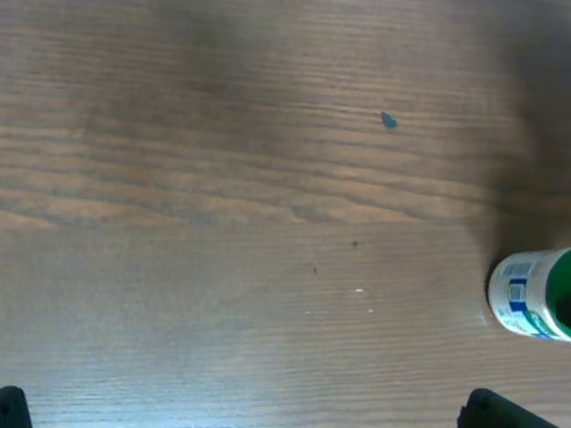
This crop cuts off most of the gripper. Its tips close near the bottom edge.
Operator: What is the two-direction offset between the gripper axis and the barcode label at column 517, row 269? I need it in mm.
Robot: right: 209 mm, down: 90 mm
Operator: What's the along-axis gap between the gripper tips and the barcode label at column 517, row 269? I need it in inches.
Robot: about 9.2 in
